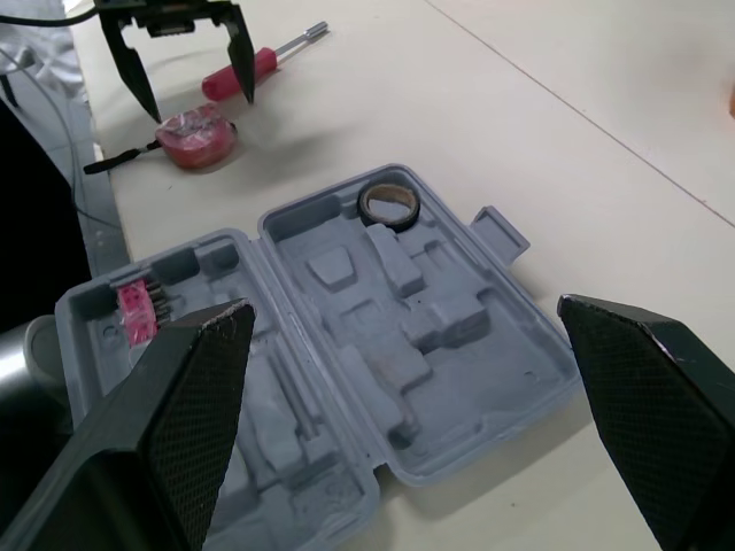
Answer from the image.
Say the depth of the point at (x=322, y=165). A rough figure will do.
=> 14in
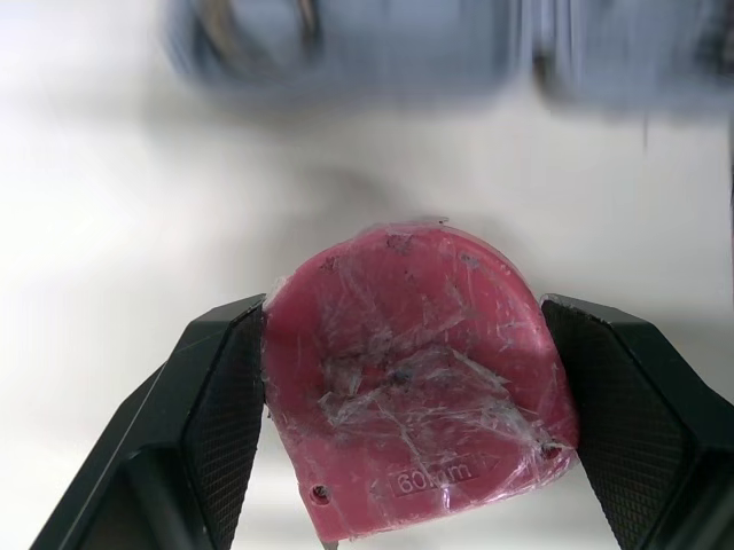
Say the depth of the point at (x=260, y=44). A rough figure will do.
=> 6in
